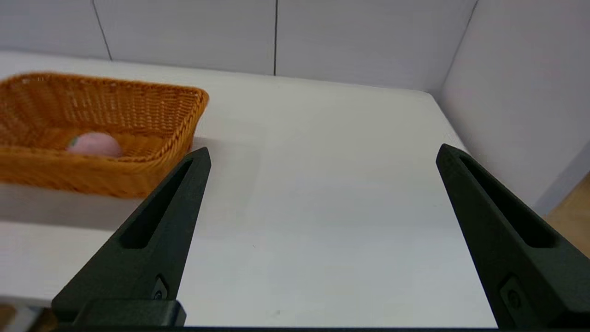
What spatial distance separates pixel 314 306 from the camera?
0.251 meters

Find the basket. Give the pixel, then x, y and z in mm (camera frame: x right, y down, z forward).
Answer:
(99,134), at (-246, -42, 371)

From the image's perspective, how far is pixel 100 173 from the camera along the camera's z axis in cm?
29.4

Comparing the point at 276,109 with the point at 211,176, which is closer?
the point at 211,176

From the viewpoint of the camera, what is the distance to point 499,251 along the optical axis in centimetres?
8.3

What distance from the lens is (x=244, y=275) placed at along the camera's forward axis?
10.62 inches

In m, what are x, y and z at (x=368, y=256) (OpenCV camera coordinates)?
(0.073, 0.088, 0.296)

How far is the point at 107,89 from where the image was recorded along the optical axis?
42.2cm

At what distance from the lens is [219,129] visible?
0.468 metres

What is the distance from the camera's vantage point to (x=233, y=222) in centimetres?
31.8

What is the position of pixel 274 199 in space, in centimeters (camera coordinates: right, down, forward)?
(-2.5, 3.8, 35.0)

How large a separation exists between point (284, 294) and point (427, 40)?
0.563m

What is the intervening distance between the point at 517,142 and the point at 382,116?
0.207 metres

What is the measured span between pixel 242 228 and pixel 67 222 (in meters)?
0.181

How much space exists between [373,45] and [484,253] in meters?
0.590

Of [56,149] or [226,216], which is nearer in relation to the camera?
[226,216]

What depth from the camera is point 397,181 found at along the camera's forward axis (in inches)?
15.41

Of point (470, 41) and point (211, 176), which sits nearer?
point (211, 176)
